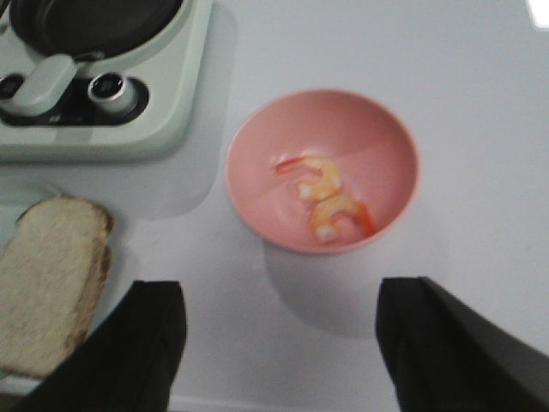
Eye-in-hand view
- Please tell me whether the point at (471, 199) or the point at (149, 172) is farther from the camera. Answer in JSON.
- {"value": "point at (149, 172)"}
- Which lies at the greater depth: the point at (444, 336) or the point at (120, 60)? Answer in JSON.
- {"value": "point at (120, 60)"}
- Looking from the camera, how much further away is the point at (56, 82) than the point at (489, 338)? Measure in inches. Answer in JSON.
- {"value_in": 9.1}
- Depth reading at the point at (86, 306)? Measure in inches. Answer in JSON.
- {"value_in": 11.9}
- How far would I have to move to get from the point at (56, 82) to the point at (471, 199) in a straight line? Measure in inches. Answer in JSON.
- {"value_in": 12.6}
